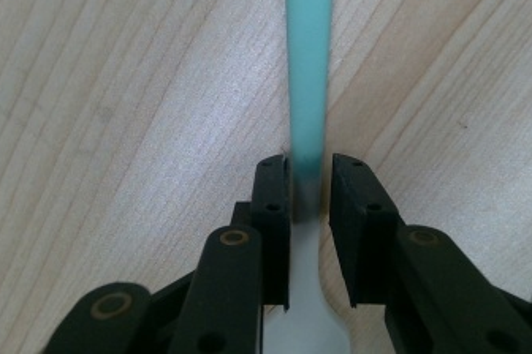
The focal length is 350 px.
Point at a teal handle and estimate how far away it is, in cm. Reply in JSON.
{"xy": [307, 97], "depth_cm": 10.6}
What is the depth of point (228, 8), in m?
0.107
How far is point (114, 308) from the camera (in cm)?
5.6
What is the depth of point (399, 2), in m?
0.103
